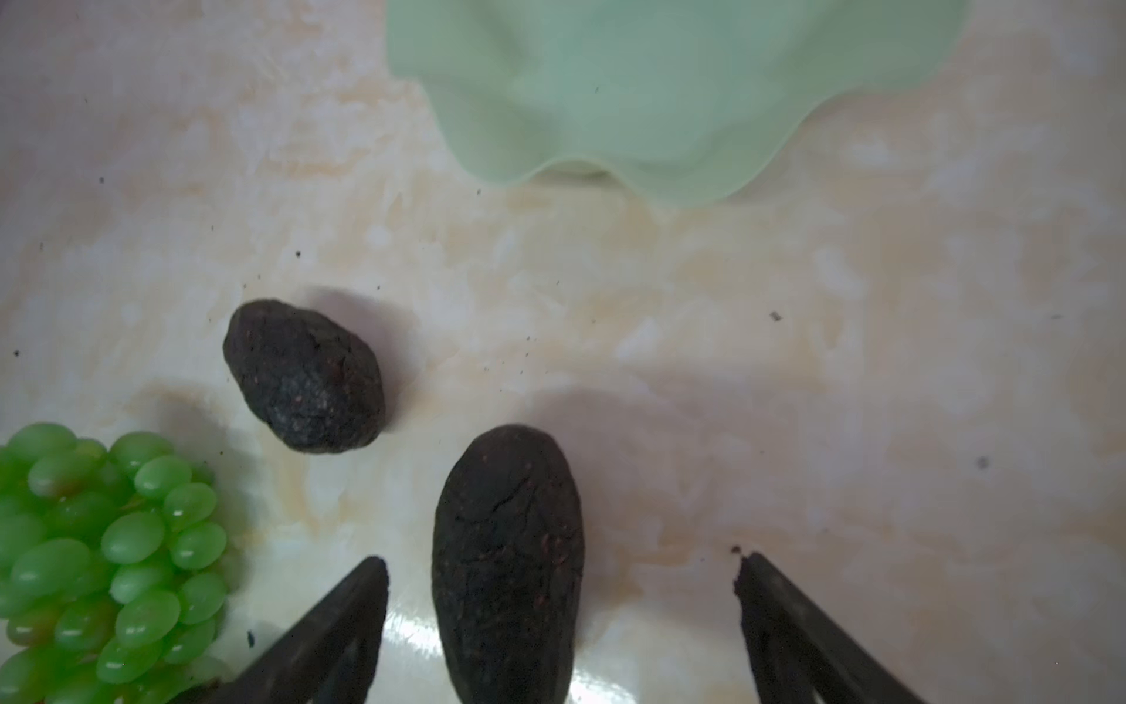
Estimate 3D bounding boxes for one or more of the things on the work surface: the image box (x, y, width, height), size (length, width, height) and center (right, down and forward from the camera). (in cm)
1. black clay lump: [223, 300, 162, 153]; [7.6, 4.3, 4.6]; [-10.8, 0.9, 17.9] cm

